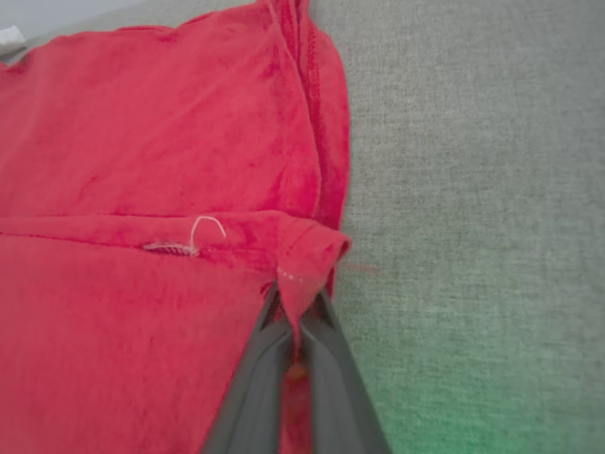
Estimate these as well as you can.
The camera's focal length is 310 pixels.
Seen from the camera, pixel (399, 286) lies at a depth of 4.0 inches.
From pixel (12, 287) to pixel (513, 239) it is 7.9 inches.
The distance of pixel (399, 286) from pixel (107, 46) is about 8.2 inches.
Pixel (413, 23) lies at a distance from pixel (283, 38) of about 2.4 inches.
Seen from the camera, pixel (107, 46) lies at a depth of 6.9 inches.
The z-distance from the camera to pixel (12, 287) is 5.1 inches.
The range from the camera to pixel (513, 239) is 4.0 inches.
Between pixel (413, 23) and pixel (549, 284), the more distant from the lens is pixel (413, 23).
